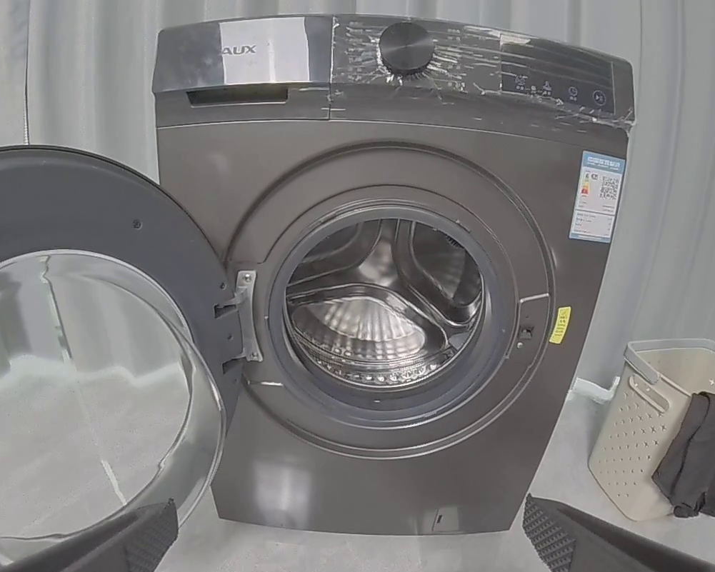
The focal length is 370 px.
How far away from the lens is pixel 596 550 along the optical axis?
2.42 inches

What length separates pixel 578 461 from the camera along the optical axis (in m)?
0.833

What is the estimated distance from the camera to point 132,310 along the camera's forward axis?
1.047ft

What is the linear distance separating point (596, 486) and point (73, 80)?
1.738m

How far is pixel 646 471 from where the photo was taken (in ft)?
1.971

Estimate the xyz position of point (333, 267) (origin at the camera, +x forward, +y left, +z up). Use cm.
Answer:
(76.2, 5.0, 3.8)

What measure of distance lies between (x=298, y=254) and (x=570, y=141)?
0.359 metres

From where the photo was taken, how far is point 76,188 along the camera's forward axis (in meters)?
0.252

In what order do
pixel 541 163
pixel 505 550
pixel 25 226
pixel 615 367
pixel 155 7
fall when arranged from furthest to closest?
pixel 615 367 → pixel 155 7 → pixel 505 550 → pixel 541 163 → pixel 25 226

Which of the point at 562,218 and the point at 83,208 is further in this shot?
the point at 562,218

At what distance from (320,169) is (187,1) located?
2.448 feet

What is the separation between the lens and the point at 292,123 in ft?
1.309

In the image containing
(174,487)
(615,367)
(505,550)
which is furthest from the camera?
(615,367)

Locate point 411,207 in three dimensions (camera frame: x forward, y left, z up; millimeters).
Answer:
(435, -63, 93)

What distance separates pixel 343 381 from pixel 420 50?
1.585 ft

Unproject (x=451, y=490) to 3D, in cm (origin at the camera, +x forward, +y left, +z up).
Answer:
(58.1, -16.7, -35.6)

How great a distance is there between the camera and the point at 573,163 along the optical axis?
40.7cm

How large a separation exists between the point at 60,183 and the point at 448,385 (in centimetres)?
52.7

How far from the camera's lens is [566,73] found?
37.2 centimetres

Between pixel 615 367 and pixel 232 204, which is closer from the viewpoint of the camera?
pixel 232 204

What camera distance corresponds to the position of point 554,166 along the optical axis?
16.12 inches

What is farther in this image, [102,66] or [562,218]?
[102,66]

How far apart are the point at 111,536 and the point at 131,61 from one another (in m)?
1.108
